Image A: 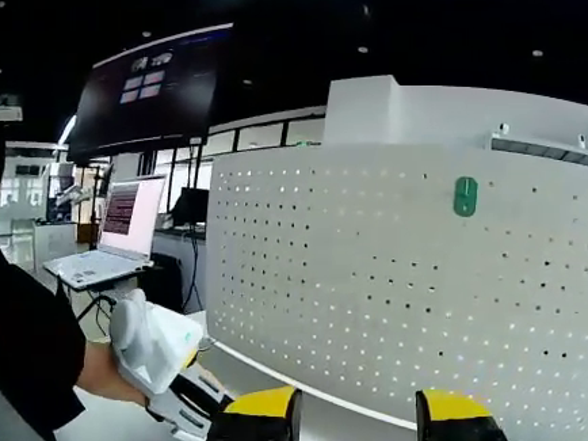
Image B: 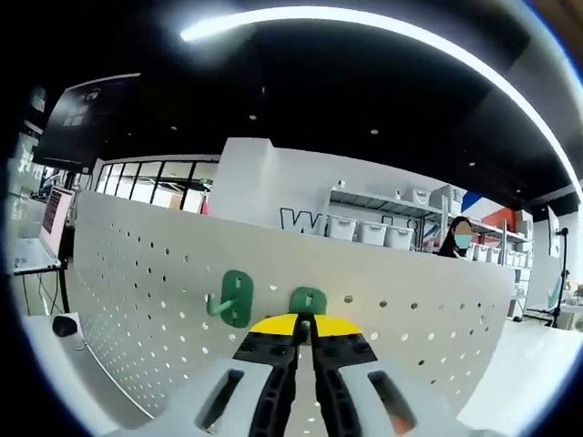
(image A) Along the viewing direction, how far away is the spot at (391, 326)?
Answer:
31.9 centimeters
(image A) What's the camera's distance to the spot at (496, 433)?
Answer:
4.8 centimeters
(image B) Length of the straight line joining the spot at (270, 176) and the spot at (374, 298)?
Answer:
281.1 centimeters
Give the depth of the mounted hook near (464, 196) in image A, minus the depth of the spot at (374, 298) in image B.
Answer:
15.4 centimeters
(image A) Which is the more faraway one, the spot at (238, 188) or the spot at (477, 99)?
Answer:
The spot at (477, 99)
